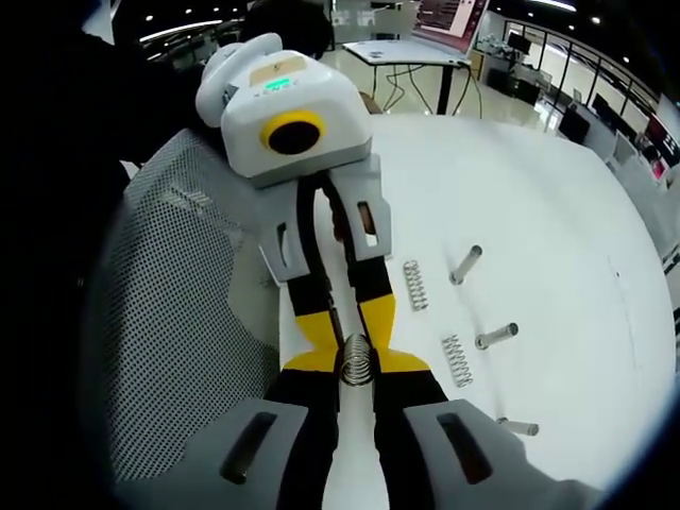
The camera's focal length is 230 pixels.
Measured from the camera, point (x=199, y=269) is 17.7 cm away.
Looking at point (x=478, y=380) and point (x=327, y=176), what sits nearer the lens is point (x=327, y=176).
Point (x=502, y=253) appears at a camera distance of 23.6 cm.
